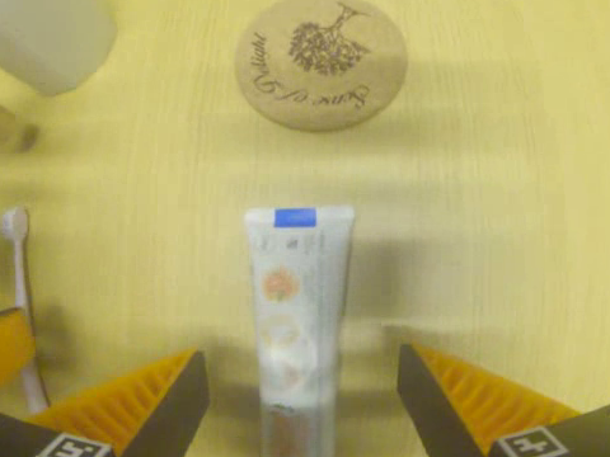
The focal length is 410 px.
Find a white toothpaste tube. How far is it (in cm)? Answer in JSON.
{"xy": [303, 396], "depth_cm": 14.2}
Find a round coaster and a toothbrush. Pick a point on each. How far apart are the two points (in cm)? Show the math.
Round coaster: at (319, 60), depth ≈ 21.0 cm
Toothbrush: at (14, 218), depth ≈ 19.9 cm
Offset across the image ≈ 20.6 cm
Depth offset = 21.0 − 19.9 = 1.1 cm
Distance = √(offset across the image² + depth offset²) = √(20.6² + 1.1²) = 20.6 cm
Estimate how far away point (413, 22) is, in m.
0.215
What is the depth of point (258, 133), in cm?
20.7
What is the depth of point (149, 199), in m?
0.203
